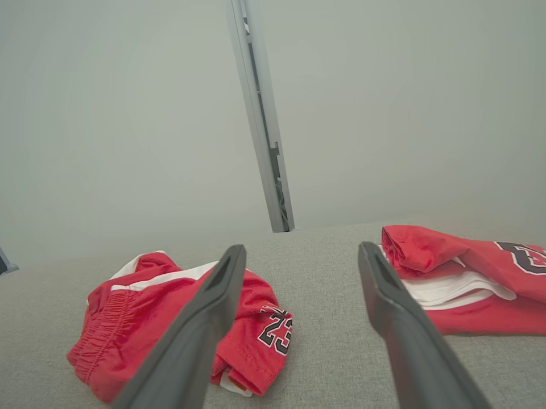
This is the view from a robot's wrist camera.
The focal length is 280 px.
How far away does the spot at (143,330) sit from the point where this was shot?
0.270 metres
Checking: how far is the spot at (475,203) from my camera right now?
0.732 metres
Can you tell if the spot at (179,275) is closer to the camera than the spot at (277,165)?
yes
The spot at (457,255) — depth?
0.270 metres
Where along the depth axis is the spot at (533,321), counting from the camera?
0.226 metres
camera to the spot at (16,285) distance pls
0.536 metres
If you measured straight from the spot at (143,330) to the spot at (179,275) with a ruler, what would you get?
0.077 metres
